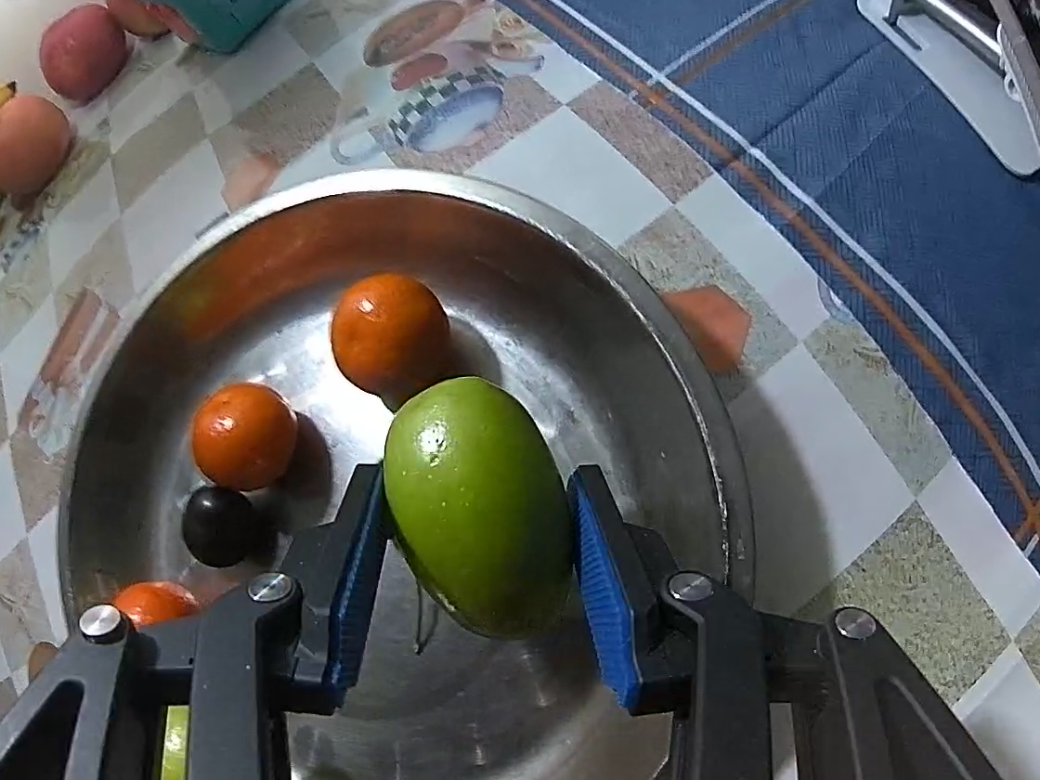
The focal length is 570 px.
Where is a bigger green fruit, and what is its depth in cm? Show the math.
Position in the image: (476, 499)
Endpoints: (396, 532), (563, 489)
Size in the image = √((563 - 396)² + (532 - 489)²) = 172 px
True size ≈ 3.3 cm
Depth = focal length × true size / size in the image = 570 × 3.3 / 172 = 10.9 cm
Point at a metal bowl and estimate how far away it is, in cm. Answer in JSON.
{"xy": [472, 767], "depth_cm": 13.6}
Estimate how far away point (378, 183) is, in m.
0.176
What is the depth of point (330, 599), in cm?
7.4
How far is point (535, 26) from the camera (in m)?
0.227
